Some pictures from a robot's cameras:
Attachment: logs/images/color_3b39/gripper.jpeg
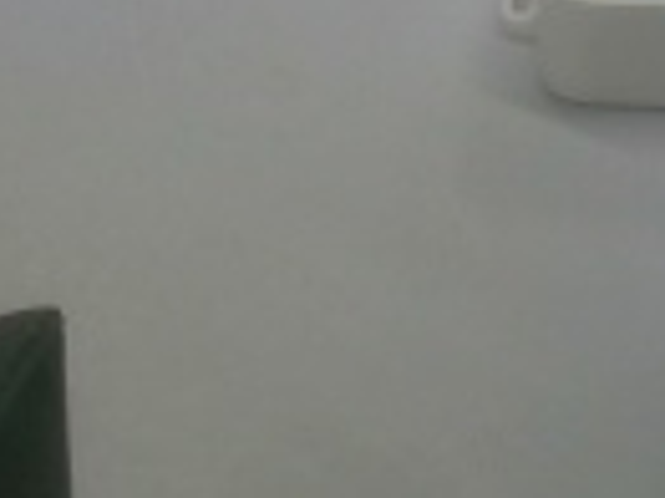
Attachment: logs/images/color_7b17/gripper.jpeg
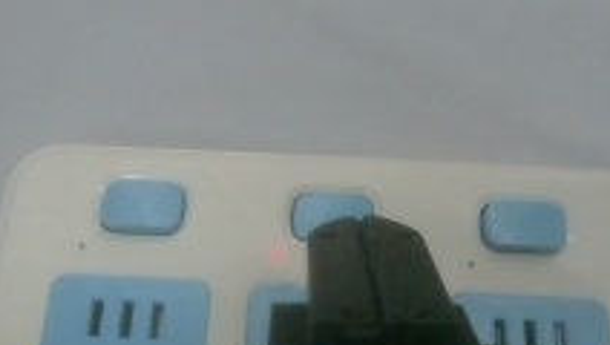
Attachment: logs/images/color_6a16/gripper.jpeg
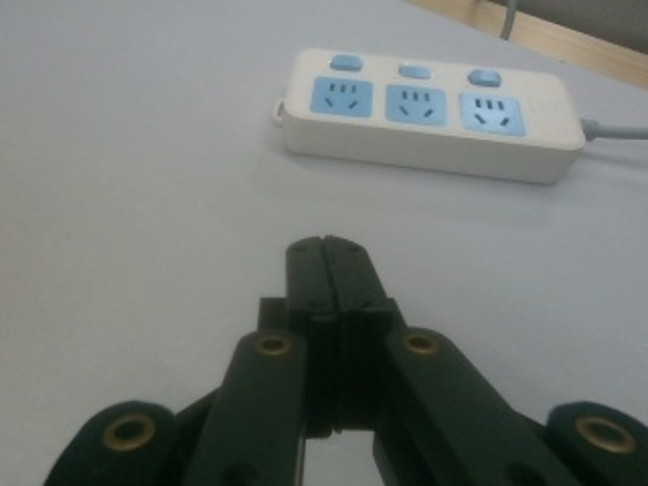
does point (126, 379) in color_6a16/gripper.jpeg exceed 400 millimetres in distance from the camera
no
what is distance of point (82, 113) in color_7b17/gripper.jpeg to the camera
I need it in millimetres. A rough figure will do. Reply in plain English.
Approximately 181 millimetres.
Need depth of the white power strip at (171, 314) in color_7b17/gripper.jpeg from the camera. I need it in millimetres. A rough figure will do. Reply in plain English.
Around 127 millimetres.
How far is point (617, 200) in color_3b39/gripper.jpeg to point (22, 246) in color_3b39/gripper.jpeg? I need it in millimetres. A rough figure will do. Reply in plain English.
125 millimetres or so.
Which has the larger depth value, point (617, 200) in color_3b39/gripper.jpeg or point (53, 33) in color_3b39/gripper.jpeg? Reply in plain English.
That would be point (53, 33) in color_3b39/gripper.jpeg.
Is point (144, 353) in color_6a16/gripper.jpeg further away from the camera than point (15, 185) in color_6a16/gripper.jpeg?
no
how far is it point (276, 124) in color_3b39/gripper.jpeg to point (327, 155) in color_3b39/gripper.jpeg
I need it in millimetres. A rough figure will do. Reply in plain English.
The distance is about 16 millimetres.
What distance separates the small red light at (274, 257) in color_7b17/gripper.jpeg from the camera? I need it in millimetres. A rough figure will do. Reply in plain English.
The small red light at (274, 257) in color_7b17/gripper.jpeg sits about 133 millimetres away.
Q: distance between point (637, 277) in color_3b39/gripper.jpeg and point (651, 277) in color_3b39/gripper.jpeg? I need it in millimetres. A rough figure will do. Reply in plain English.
Best guess: 3 millimetres.
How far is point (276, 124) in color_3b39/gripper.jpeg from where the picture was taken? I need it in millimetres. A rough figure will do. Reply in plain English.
253 millimetres.
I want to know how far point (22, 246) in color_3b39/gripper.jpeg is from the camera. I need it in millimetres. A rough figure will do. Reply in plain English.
That's 233 millimetres.
